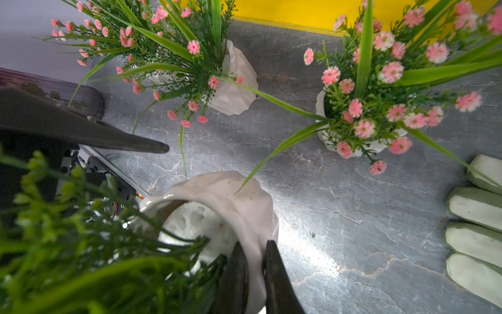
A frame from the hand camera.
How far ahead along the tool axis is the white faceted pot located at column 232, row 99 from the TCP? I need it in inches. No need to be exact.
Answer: Roughly 8 inches
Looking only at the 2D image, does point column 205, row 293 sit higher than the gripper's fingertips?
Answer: No
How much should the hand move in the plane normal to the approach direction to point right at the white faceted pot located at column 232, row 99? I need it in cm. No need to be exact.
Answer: 3 centimetres to the left; 4 centimetres up
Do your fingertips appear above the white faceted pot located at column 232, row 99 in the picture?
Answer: No
